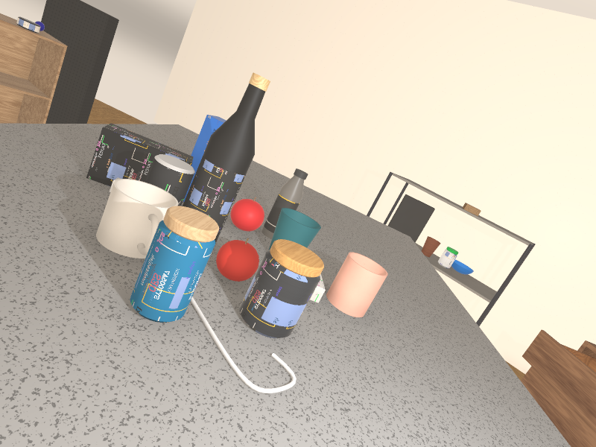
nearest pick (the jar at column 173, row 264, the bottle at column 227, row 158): The jar.
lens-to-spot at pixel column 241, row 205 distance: 81.5 cm.
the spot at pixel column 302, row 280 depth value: 48.6 cm.
